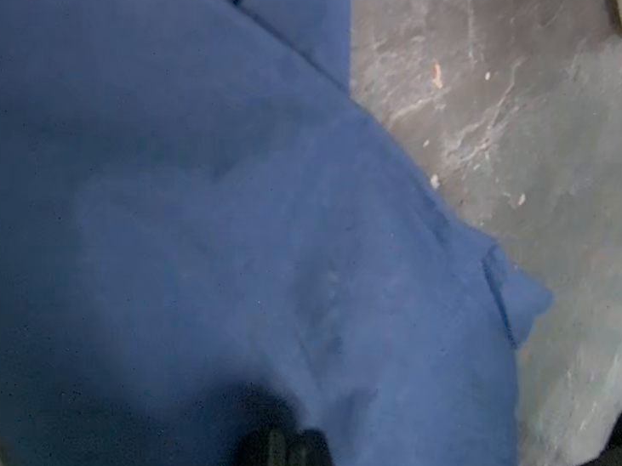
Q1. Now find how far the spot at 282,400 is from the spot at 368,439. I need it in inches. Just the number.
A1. 1.2

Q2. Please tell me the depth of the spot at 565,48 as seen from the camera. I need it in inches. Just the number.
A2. 7.0

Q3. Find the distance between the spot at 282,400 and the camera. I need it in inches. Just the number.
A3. 3.9

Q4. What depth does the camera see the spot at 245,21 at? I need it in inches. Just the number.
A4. 3.0

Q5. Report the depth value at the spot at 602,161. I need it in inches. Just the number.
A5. 8.9

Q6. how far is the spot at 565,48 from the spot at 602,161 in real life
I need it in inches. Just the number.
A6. 2.6

